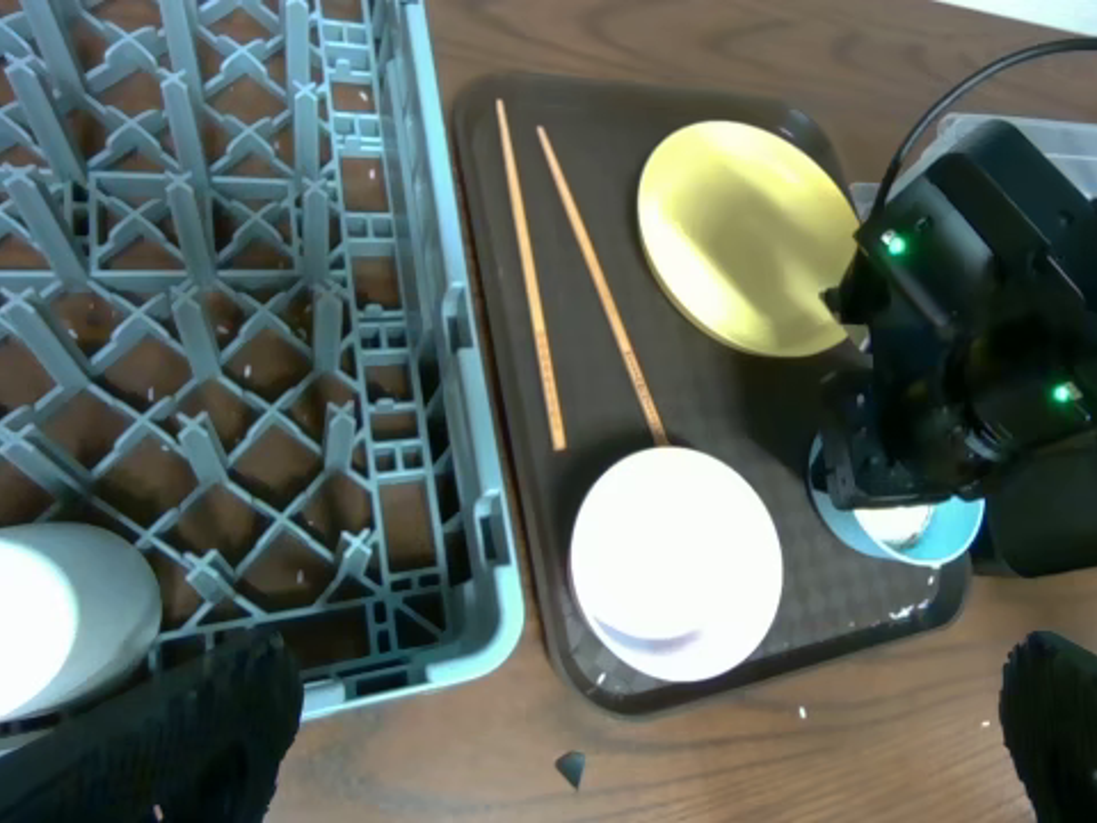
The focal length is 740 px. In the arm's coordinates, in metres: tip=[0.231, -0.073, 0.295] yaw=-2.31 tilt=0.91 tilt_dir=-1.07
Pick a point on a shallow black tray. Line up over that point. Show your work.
Shallow black tray: at (734, 398)
Going straight down, the gripper lands at: (415, 698)
Offset right in the image: about 0.193 m
Offset up in the image: about 0.189 m
Image right, in the arm's axes = (cos(yaw), sin(yaw)) = (cos(-2.31), sin(-2.31)) = (-0.674, -0.739)
Image up, in the arm's axes = (-sin(yaw), cos(yaw)) = (0.739, -0.674)
Move = offset right * image right + offset up * image up = 0.193 * (-0.674, -0.739) + 0.189 * (0.739, -0.674) = (0.010, -0.270) m
Goal = tip + move = (0.231, -0.073) + (0.010, -0.270) = (0.241, -0.343) m
Distance to move = sqrt(0.010^2 + (-0.270)^2) = 0.270 m
Lined up before the move (within 0.02 m)? 0.270 >= 0.02, so no
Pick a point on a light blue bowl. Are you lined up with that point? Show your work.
Light blue bowl: at (951, 529)
Going straight down, the gripper lands at: (415, 698)
Offset right in the image: about 0.329 m
Offset up in the image: about 0.109 m
Image right, in the arm's axes = (cos(yaw), sin(yaw)) = (cos(-2.31), sin(-2.31)) = (-0.674, -0.739)
Image up, in the arm's axes = (-sin(yaw), cos(yaw)) = (0.739, -0.674)
Move = offset right * image right + offset up * image up = 0.329 * (-0.674, -0.739) + 0.109 * (0.739, -0.674) = (-0.141, -0.317) m
Goal = tip + move = (0.231, -0.073) + (-0.141, -0.317) = (0.090, -0.390) m
Distance to move = sqrt((-0.141)^2 + (-0.317)^2) = 0.347 m
Lined up (within 0.02 m)? 0.347 >= 0.02, so no
